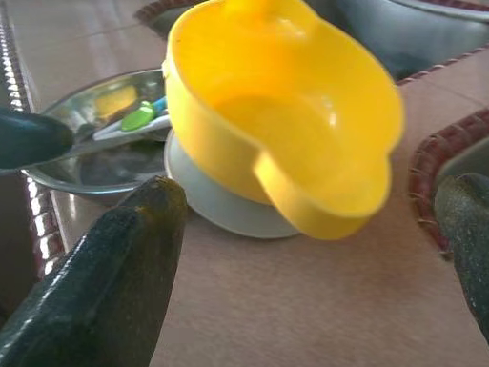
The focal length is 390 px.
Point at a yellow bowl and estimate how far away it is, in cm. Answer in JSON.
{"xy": [287, 112], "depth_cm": 21.1}
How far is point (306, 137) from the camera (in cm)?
20.1
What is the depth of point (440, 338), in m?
0.142
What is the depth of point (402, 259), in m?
0.171
